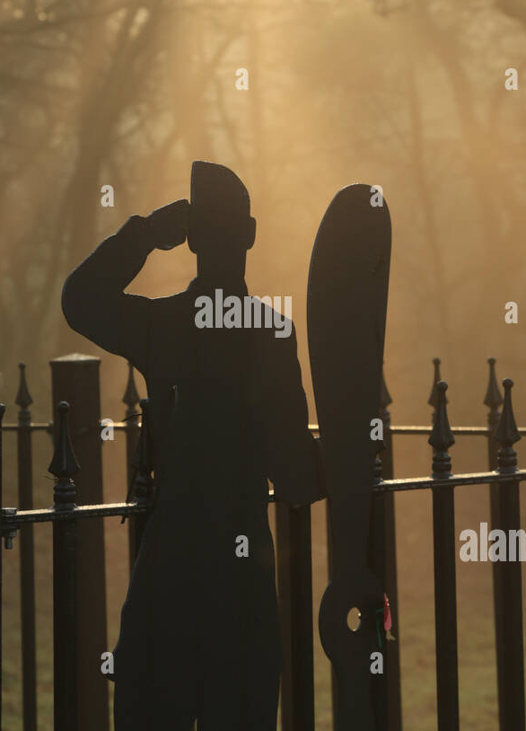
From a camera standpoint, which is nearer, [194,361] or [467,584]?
[194,361]

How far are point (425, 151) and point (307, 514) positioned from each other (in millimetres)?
25650

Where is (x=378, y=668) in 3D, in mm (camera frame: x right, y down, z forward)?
(277, 727, 5299)

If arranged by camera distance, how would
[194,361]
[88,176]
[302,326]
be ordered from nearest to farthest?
[194,361]
[302,326]
[88,176]

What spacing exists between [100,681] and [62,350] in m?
19.2

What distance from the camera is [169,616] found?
16.5 feet

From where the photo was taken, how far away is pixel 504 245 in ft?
94.9

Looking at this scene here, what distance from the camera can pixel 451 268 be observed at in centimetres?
3067

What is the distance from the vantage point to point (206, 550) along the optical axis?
5052mm

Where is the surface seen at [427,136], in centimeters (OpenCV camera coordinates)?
(230, -320, 3080)

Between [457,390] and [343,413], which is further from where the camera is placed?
[457,390]

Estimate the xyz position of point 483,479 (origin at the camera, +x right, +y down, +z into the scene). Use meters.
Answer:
(0.58, 0.30, 5.80)

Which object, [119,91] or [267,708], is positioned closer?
[267,708]

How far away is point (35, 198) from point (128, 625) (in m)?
22.1

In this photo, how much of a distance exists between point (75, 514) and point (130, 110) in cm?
2287

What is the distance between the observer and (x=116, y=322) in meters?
4.91

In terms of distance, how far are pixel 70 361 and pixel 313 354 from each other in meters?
2.48

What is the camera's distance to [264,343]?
510 centimetres

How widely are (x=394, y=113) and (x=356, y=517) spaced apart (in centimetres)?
2532

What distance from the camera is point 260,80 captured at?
29.2 metres

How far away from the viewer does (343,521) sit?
522cm

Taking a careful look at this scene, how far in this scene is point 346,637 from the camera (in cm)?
527

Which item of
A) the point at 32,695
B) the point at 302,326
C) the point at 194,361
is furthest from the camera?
the point at 302,326
